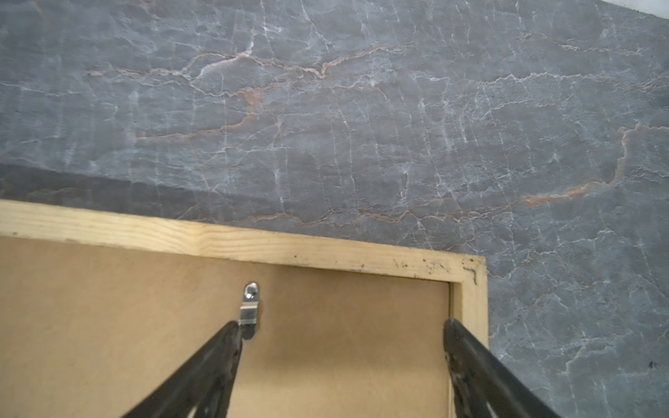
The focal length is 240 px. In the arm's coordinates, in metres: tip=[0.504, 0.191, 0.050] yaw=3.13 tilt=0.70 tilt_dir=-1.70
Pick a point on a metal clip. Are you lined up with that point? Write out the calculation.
Metal clip: pixel (252, 289)
Where the gripper would land if lowered straight down: (334, 317)
Gap right in the image ≈ -0.041 m
Gap up in the image ≈ 0.015 m
Image right, in the arm's axes = (cos(yaw), sin(yaw)) = (cos(3.13), sin(3.13)) = (-1.000, 0.012)
Image up, in the arm's axes = (-sin(yaw), cos(yaw)) = (-0.012, -1.000)
Move = gap right * image right + gap up * image up = -0.041 * (-1.000, 0.012) + 0.015 * (-0.012, -1.000) = (0.041, -0.015) m
New position = tip + move = (0.504, 0.191) + (0.041, -0.015) = (0.545, 0.176) m
Distance to move = sqrt(0.041^2 + (-0.015)^2) = 0.044 m
Lined up (within 0.02 m)? 0.044 >= 0.02, so no
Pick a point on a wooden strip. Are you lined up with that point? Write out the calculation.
Wooden strip: pixel (275, 244)
Where the gripper would land if lowered straight down: (334, 317)
Gap right in the image ≈ -0.029 m
Gap up in the image ≈ 0.035 m
Image right, in the arm's axes = (cos(yaw), sin(yaw)) = (cos(3.13), sin(3.13)) = (-1.000, 0.012)
Image up, in the arm's axes = (-sin(yaw), cos(yaw)) = (-0.012, -1.000)
Move = gap right * image right + gap up * image up = -0.029 * (-1.000, 0.012) + 0.035 * (-0.012, -1.000) = (0.029, -0.035) m
New position = tip + move = (0.504, 0.191) + (0.029, -0.035) = (0.533, 0.156) m
Distance to move = sqrt(0.029^2 + (-0.035)^2) = 0.045 m
Lined up (within 0.02 m)? 0.045 >= 0.02, so no
